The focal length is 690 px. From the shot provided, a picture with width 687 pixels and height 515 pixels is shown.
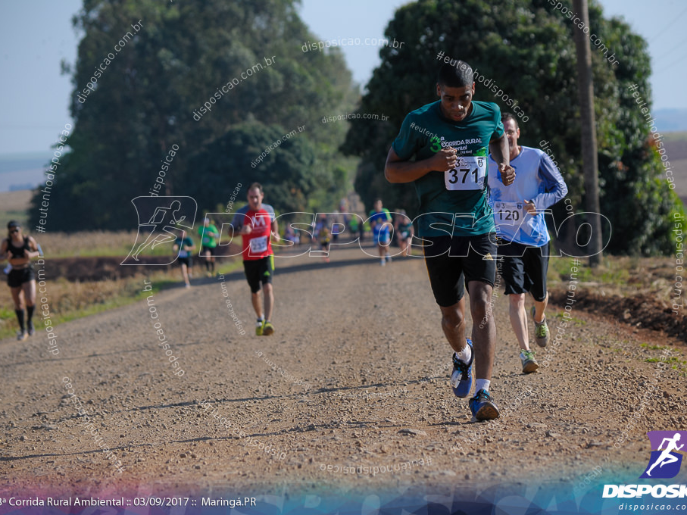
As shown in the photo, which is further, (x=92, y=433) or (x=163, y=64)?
(x=163, y=64)

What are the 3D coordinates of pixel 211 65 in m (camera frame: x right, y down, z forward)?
(-9.26, -13.50, 48.56)

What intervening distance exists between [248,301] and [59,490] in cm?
1122

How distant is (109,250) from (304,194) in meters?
11.3

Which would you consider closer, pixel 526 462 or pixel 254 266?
pixel 526 462

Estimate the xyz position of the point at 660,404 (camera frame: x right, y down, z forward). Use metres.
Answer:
(2.31, 1.07, 4.95)

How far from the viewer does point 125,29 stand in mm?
48646

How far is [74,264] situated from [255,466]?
3219cm

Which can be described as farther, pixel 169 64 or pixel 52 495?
pixel 169 64

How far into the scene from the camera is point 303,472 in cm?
400

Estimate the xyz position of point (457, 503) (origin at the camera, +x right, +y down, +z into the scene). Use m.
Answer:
(0.57, 1.23, 3.43)

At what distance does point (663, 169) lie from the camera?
68.3ft

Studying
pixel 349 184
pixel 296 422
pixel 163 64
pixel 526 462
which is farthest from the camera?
pixel 349 184

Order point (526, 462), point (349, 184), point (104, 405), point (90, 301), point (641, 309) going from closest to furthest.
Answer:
1. point (526, 462)
2. point (104, 405)
3. point (641, 309)
4. point (90, 301)
5. point (349, 184)

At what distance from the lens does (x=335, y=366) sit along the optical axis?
751 cm

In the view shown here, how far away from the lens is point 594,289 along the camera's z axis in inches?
446

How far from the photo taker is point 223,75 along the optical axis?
4841cm

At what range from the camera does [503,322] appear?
921 cm

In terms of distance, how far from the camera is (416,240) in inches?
976

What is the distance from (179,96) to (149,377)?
1679 inches

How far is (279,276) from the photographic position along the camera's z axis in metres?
22.0

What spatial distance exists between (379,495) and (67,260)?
34.2 metres

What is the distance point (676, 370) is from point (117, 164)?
48.8 meters
